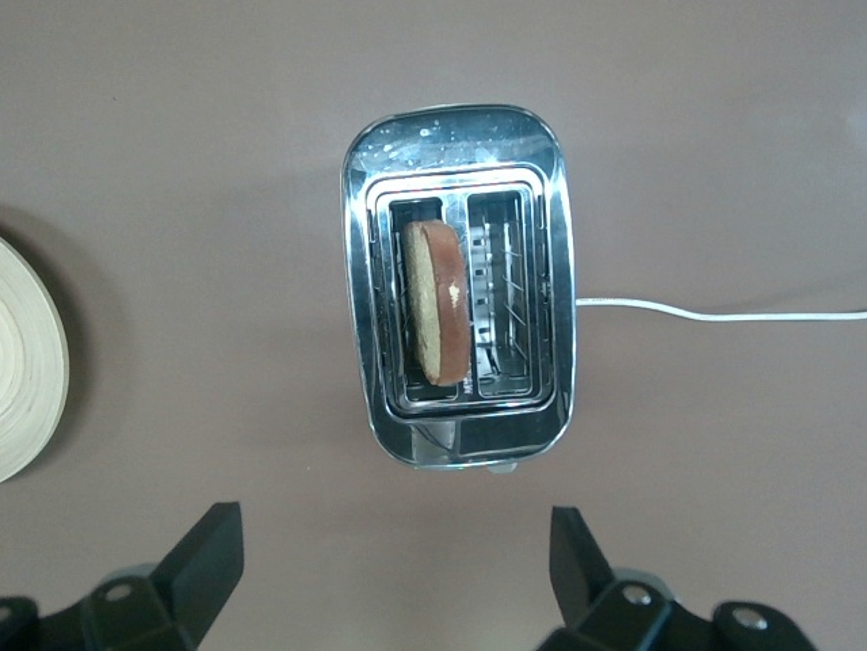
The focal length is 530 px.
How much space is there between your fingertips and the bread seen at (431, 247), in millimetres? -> Measured at the fingertips, my distance to the bread is 179mm.
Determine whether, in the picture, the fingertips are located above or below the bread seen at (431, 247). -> The fingertips appear below the bread seen at (431, 247) in the picture.
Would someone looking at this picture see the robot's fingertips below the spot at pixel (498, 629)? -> No.
